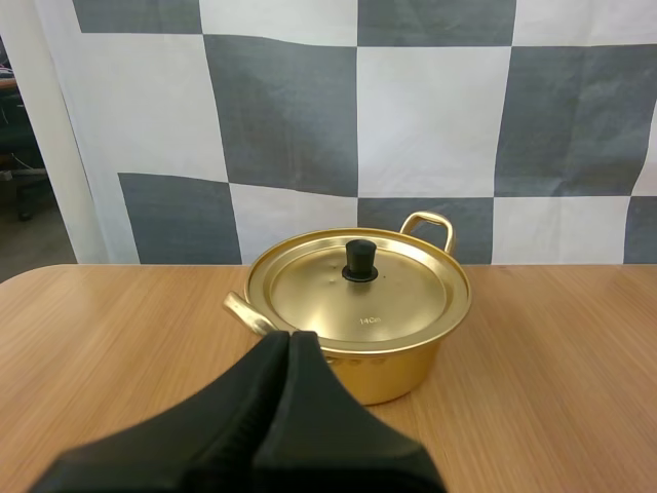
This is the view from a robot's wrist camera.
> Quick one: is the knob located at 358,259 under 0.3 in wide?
no
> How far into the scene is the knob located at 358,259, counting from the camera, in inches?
Roughly 11.5 in.
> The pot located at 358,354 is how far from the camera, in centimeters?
It's 23.7 cm away.
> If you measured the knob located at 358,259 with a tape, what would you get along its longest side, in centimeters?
My estimate is 3.1 cm.
